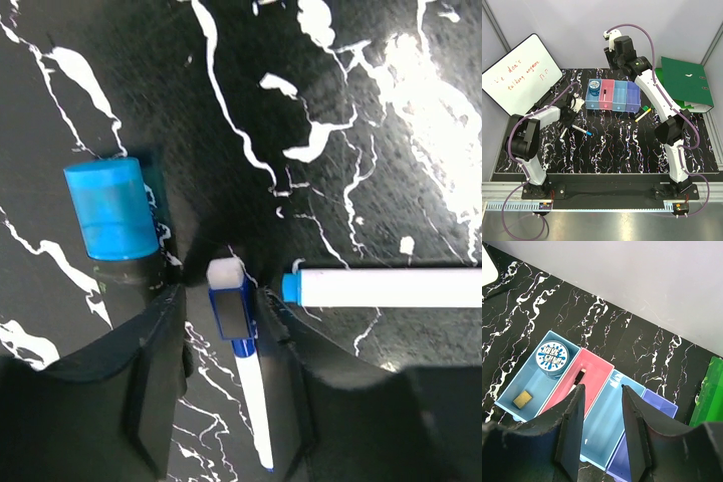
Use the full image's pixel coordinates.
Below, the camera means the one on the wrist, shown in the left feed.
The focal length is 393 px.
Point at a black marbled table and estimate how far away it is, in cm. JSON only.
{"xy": [384, 121], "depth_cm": 11.8}
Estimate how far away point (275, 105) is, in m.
0.121
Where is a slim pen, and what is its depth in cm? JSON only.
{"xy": [234, 311], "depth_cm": 14.3}
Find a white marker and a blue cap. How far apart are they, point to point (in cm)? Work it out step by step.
White marker: pixel (415, 287), depth ~ 13.6 cm
Blue cap: pixel (111, 208), depth ~ 12.9 cm
Offset across the image ~ 10.7 cm
Depth offset = 13.6 - 12.9 = 0.7 cm
Total distance = sqrt(offset across the image**2 + depth offset**2) = sqrt(10.7**2 + 0.7**2) = 10.7 cm
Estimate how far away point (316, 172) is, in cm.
12.8
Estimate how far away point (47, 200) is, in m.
0.151
